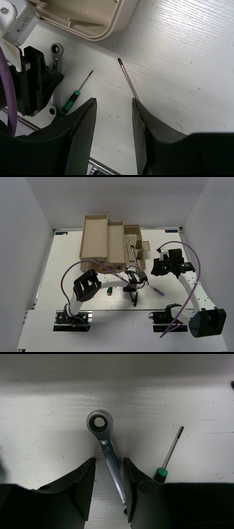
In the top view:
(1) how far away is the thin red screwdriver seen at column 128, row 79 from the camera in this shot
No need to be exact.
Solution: Approximately 28cm
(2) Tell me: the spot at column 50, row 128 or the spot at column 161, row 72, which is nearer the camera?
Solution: The spot at column 50, row 128
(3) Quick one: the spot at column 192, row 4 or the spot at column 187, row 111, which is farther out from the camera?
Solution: The spot at column 187, row 111
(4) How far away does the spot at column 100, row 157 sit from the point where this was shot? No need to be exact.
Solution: Approximately 34cm
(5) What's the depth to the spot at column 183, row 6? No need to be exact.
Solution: Approximately 24cm
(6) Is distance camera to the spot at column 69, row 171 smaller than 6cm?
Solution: No
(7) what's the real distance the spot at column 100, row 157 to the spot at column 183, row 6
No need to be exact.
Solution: Approximately 30cm
